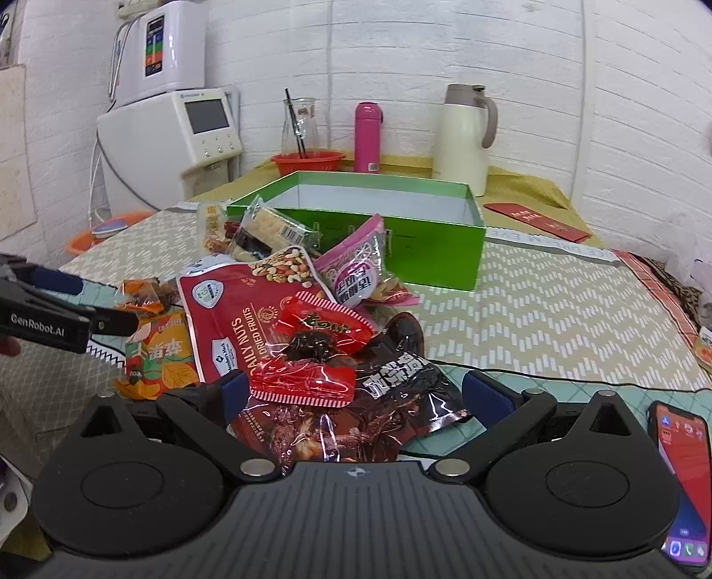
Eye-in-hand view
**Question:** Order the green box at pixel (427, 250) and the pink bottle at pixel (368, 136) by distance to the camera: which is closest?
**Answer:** the green box

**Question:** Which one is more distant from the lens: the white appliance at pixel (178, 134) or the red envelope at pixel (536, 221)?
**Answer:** the white appliance

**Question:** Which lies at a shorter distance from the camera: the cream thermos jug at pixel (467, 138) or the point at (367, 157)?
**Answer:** the cream thermos jug at pixel (467, 138)

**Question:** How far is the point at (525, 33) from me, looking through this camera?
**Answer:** ~552 mm

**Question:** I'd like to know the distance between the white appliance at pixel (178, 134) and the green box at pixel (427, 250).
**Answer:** ~725 mm

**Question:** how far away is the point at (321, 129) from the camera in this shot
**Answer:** ~829 mm

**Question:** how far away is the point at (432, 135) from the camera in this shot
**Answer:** ~761 mm

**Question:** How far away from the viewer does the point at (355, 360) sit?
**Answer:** ~206 mm

